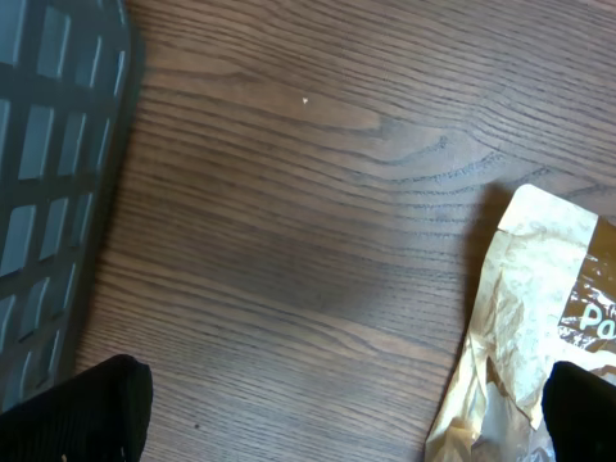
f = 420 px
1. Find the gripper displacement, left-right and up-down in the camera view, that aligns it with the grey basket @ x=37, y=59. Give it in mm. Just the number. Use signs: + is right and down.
(-99, -63)
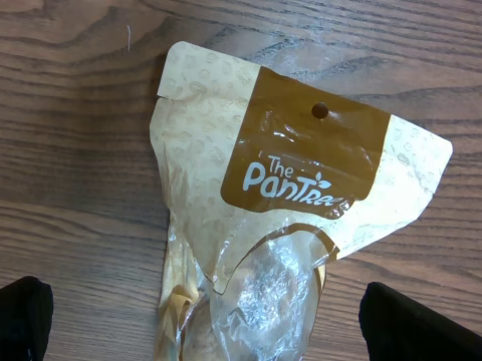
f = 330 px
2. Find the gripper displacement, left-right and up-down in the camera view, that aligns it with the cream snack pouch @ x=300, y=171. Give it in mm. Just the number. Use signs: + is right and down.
(45, -11)
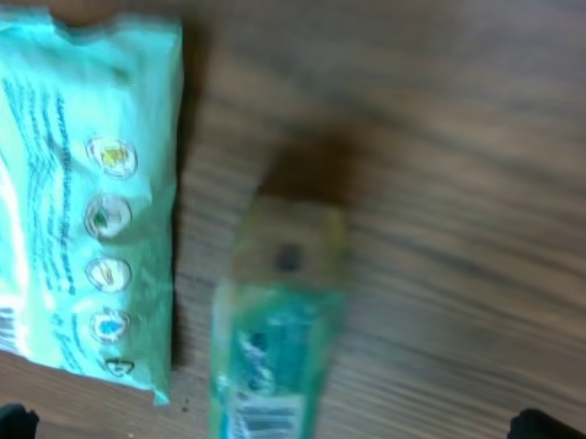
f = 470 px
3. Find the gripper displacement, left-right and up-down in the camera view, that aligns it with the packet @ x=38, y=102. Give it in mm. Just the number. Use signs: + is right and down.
(-57, -59)
